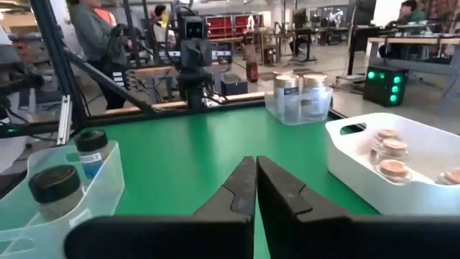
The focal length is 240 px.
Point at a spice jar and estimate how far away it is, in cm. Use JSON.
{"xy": [54, 184], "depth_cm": 24.6}
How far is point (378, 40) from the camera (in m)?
3.16
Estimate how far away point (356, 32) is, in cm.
380.7
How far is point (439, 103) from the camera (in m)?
3.30
